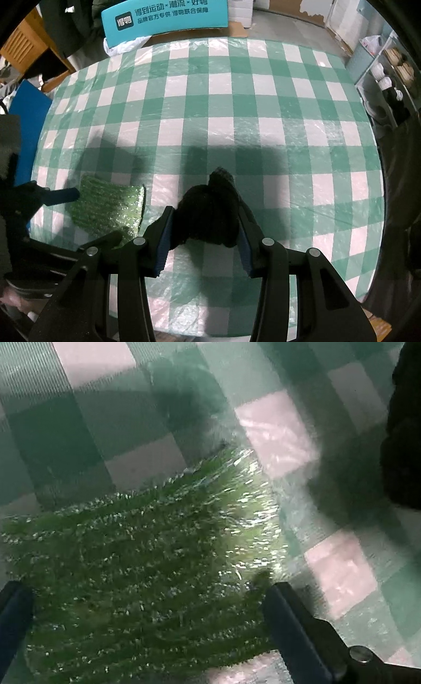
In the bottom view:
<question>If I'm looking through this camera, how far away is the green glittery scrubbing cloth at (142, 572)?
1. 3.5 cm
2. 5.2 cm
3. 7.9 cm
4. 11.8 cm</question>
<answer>4</answer>
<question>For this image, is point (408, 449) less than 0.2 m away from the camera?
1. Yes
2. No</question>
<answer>1</answer>
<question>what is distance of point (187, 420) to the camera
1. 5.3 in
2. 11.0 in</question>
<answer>1</answer>
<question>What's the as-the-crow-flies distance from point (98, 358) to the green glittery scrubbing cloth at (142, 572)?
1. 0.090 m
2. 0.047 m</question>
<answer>1</answer>
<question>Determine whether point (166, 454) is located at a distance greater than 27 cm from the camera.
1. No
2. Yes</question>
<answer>1</answer>
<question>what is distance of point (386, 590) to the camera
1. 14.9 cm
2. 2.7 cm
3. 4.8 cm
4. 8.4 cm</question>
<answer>1</answer>
